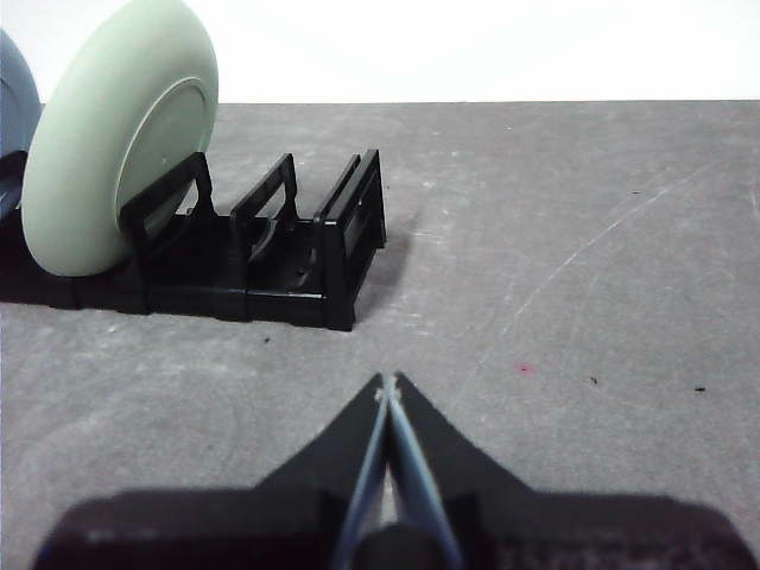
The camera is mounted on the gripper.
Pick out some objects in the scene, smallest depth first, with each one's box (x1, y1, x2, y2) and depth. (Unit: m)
1. light green plate: [21, 0, 218, 277]; 0.299 m
2. black dish rack: [0, 151, 386, 331]; 0.385 m
3. blue plate: [0, 30, 42, 220]; 0.433 m

